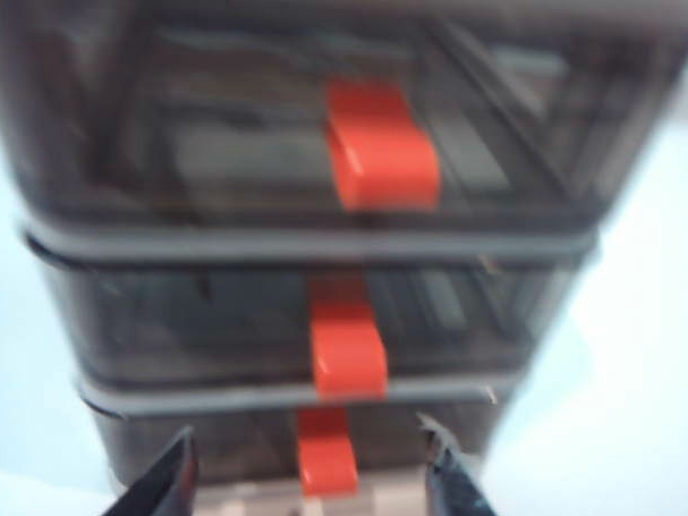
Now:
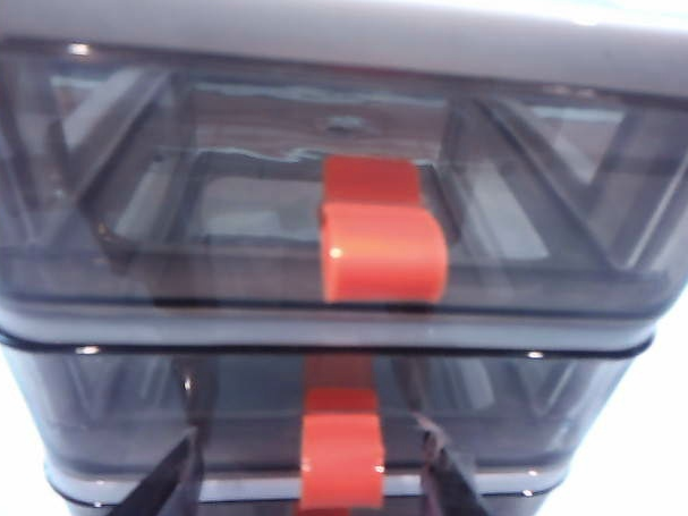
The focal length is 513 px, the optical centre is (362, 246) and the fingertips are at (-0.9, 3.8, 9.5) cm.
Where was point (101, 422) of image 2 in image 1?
[126, 339]
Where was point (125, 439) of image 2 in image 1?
[148, 354]
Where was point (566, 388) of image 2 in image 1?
[524, 302]
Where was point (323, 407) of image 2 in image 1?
[327, 316]
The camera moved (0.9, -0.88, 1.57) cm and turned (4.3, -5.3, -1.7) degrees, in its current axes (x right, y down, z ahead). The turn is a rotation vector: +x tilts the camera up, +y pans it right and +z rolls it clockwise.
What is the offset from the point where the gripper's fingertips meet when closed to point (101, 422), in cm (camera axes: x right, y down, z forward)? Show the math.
Match in image 1: (126, 339)
Lens distortion: small
Corrected for the turn = (126, 339) rotated by (-4.3, 5.3, 1.7) degrees = (175, 369)
Shift in x = 175 − 101 = 74 px
Pixels from centre = 175 − 362 = -187 px
Depth = (focal length × move right − pixels from centre × move ahead) / shift = (513 × 0.9 − (-187) × 1.57) / 74 = (461.7 − (-293.59)) / 74 = 755.29 / 74 = 10.2 cm
Right of the camera = (x − centre x) × depth / focal length = (101 − 362) × 10.2 / 513 = -5.2 cm
Down from the camera = (y − centre y) × depth / focal length = (422 − 246) × 10.2 / 513 = 3.5 cm
Offset = (right, down, depth) − fingertips = (-5.2, 3.5, 10.2) − (-0.9, 3.8, 9.5) = (-4.3, -0.3, 0.7) cm
Between the fingers? maybe
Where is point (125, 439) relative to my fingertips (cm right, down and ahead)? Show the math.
Match in image 1: (148, 354)
Lens distortion: small
Corrected for the turn = (148, 354) rotated by (-4.3, 5.3, 1.7) degrees = (195, 385)
Shift in x = 195 − 125 = 70 px
Pixels from centre = 195 − 362 = -167 px
Depth = (focal length × move right − pixels from centre × move ahead) / shift = (513 × 0.9 − (-167) × 1.57) / 70 = (461.7 − (-262.19)) / 70 = 723.89 / 70 = 10.3 cm
Right of the camera = (x − centre x) × depth / focal length = (125 − 362) × 10.3 / 513 = -4.8 cm
Down from the camera = (y − centre y) × depth / focal length = (439 − 246) × 10.3 / 513 = 3.9 cm
Offset = (right, down, depth) − fingertips = (-4.8, 3.9, 10.3) − (-0.9, 3.8, 9.5) = (-3.9, 0.1, 0.8) cm
Between the fingers? maybe
